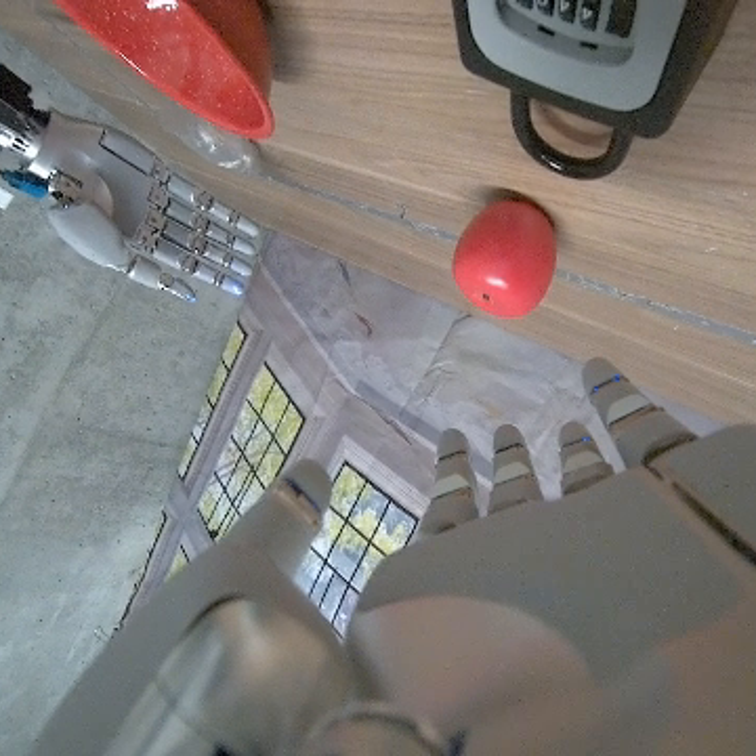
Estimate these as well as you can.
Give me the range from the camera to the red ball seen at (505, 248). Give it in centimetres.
Estimated at 33.1 cm.
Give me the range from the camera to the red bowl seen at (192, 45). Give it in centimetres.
Estimated at 32.2 cm.
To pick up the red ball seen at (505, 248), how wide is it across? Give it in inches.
roughly 2.9 in
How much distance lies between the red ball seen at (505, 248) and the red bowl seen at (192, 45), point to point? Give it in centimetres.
It comes to 25.1 cm.
